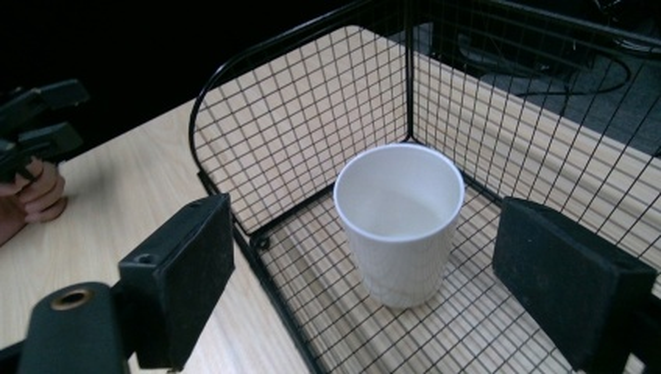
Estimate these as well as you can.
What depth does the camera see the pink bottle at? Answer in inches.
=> I don't see a pink bottle.
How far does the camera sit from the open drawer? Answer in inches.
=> I don't see any open drawer in this image.
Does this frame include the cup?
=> Yes
